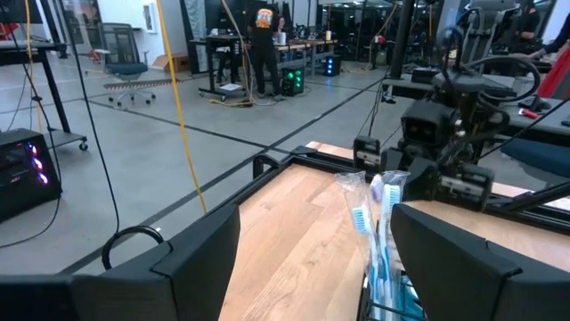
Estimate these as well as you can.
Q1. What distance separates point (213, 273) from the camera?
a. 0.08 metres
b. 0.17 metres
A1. a. 0.08 metres

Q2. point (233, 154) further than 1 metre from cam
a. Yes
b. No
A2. a. Yes

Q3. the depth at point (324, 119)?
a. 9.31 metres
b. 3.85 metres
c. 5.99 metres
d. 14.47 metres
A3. b. 3.85 metres

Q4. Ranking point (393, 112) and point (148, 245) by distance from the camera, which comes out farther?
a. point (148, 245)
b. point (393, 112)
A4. b. point (393, 112)

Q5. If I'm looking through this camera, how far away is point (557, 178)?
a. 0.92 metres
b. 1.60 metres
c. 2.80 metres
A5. b. 1.60 metres

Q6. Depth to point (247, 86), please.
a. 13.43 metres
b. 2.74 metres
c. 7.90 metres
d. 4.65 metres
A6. d. 4.65 metres

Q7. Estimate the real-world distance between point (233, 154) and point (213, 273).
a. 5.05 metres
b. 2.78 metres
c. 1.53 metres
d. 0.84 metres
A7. b. 2.78 metres

